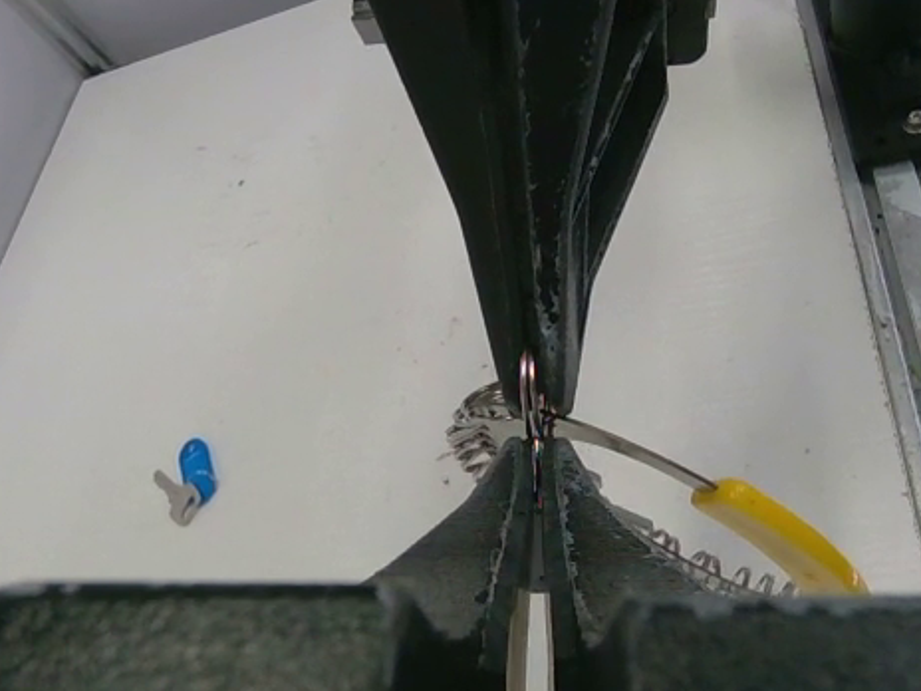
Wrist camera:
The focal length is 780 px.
<question>Does a move to the right take the gripper toward the yellow segment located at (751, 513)? Return a boolean.</question>
<answer>True</answer>
<question>Would a 6.5cm forward shift leave the gripper's fingertips short of the small silver key? Return a boolean.</question>
<answer>True</answer>
<question>Which way do you shift the gripper sideways to widen the gap between it and the small silver key?</question>
<answer>right</answer>
